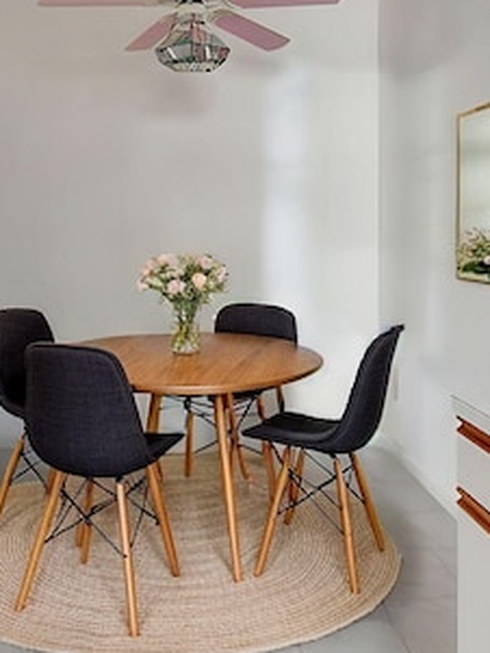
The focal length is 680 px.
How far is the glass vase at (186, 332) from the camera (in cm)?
305.1
